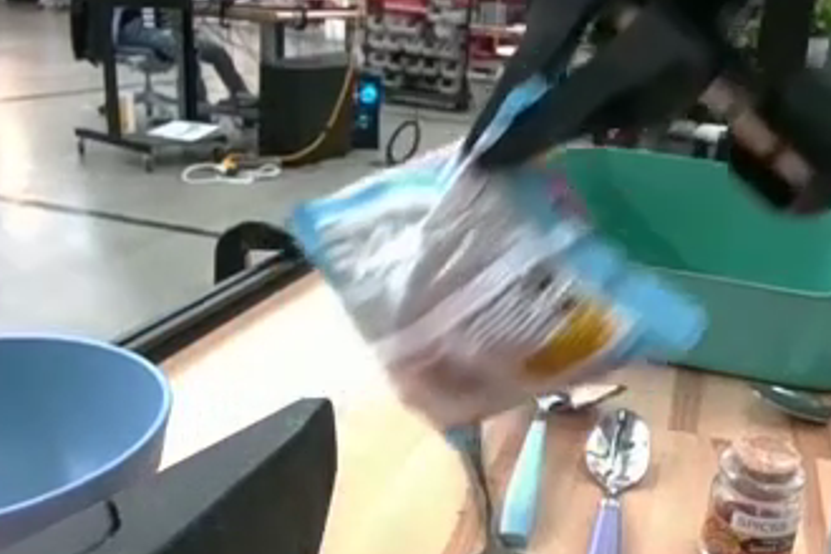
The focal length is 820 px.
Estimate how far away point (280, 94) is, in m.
4.420
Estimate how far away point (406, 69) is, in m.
4.871
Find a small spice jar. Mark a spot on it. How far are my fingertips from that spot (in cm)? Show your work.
Where the fingertips would meet: pixel (609, 431), depth ≈ 11.0 cm
Small spice jar: pixel (754, 509), depth ≈ 35.9 cm
Forward = object depth − fingertip depth = 35.9 − 11.0 = 24.9 cm
Right of the fingertips ≈ 8.7 cm
Down from the fingertips ≈ 7.8 cm
Straight-line distance = √(forward² + right² + down²) = √(24.9² + 8.7² + 7.8²) = 27.5 cm
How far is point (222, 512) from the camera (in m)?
0.076
